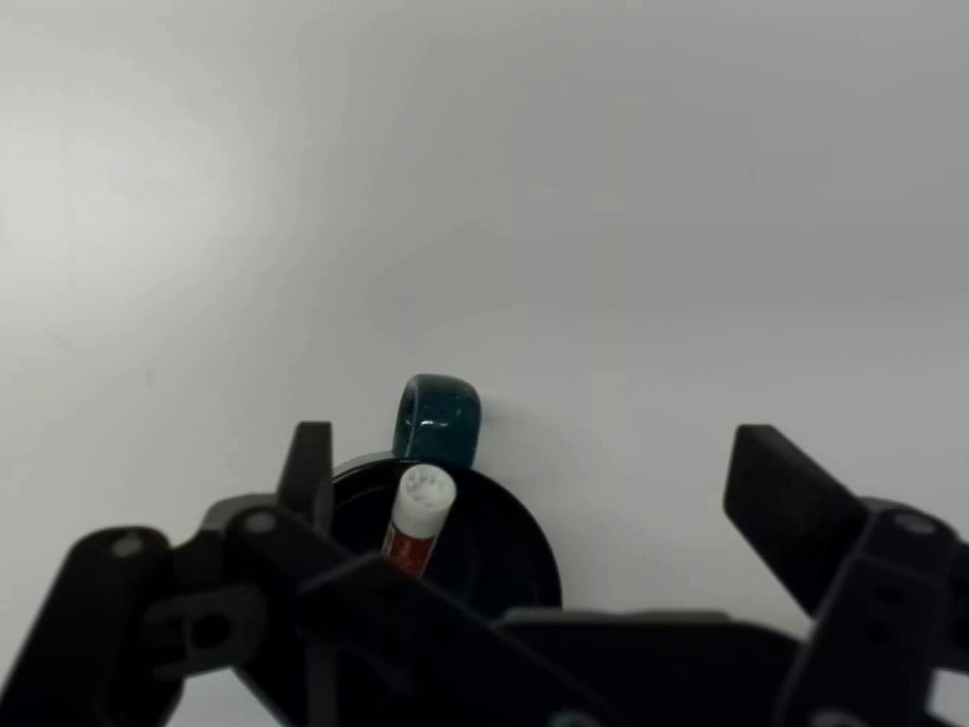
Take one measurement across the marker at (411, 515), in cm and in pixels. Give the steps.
True size ≈ 1.8 cm
Edge pixels: (393, 507), (441, 528)
Apparent size = √((441 - 393)² + (528 - 507)²) = 52 px
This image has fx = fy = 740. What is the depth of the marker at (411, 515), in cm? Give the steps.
Distance from the camera = focal length × true size / apparent size = 740 × 1.8 / 52 = 25.6 cm
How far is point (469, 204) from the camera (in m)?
0.353
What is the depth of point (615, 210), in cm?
36.0
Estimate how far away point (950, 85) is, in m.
0.378
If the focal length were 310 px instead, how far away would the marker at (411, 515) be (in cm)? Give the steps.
Distance from the camera = focal length × true size / apparent size = 310 × 1.8 / 52 = 10.7 cm
